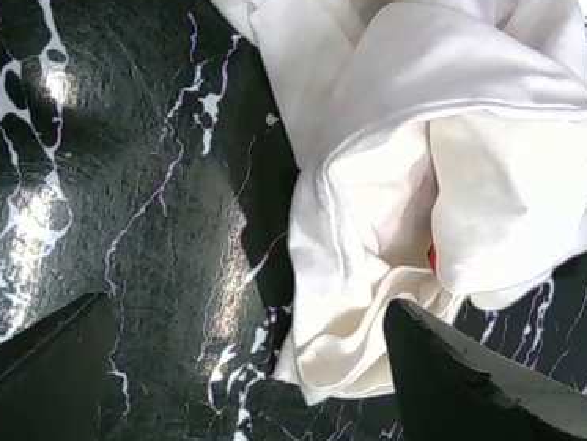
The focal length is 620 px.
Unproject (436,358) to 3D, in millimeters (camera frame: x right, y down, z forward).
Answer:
(26, 25, 112)

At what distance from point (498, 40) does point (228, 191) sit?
0.127 metres

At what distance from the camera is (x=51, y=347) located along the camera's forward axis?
103 millimetres

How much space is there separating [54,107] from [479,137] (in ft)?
0.568

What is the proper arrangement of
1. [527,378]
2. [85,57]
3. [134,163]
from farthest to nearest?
[134,163] → [85,57] → [527,378]

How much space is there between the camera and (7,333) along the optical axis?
24.4 centimetres

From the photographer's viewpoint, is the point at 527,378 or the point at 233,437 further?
the point at 233,437

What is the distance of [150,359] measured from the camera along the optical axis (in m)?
0.283

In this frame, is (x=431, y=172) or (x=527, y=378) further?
(x=431, y=172)

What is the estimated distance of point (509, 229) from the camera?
27.0 cm

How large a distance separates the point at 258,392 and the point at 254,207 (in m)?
0.103

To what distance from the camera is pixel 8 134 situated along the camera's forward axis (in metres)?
0.225

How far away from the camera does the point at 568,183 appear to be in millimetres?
273

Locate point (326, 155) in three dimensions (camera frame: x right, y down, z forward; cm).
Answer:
(1.2, -2.5, 23.3)

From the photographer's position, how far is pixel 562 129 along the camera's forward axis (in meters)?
0.254

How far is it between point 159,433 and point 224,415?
35 millimetres

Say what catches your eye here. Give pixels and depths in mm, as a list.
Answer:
- white t-shirt [427, 87]: 228 mm

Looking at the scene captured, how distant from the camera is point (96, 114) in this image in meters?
0.239
